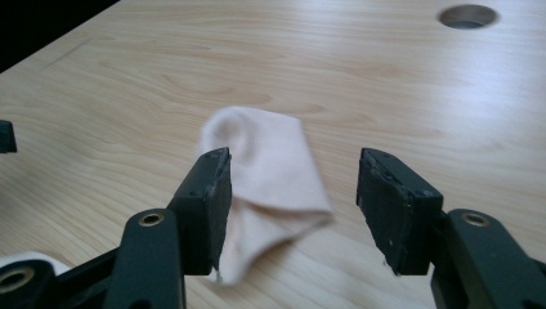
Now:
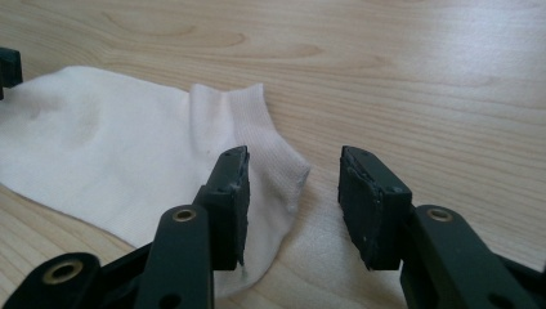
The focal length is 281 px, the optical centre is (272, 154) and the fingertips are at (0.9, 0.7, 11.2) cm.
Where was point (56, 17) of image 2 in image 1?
[127, 77]
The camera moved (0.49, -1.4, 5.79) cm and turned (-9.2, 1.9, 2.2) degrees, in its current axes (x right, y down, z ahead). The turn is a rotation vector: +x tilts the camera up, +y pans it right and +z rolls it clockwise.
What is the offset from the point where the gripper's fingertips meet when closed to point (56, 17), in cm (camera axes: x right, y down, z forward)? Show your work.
Same point in image 1: (127, 77)
Lens distortion: small
With the camera's turn undone = (127, 77) rotated by (9.2, -1.9, -2.2) degrees = (102, 30)
Shift in x = 102 - 56 = 46 px
Pixels from centre = 102 - 272 = -170 px
Depth = (focal length · move right - pixels from centre · move ahead) / shift = (281 · 0.49 - (-170) · 5.79) / 46 = (137.69 - (-984.3)) / 46 = 1121.99 / 46 = 24.4 cm
Right of the camera ≈ -19.0 cm
Down from the camera ≈ -12.0 cm
From the fingertips = (right, down, depth) - fingertips = (-19.0, -12.0, 24.4) - (0.9, 0.7, 11.2) = (-19.9, -12.7, 13.2) cm
Would closing now pinch that exact spot? no
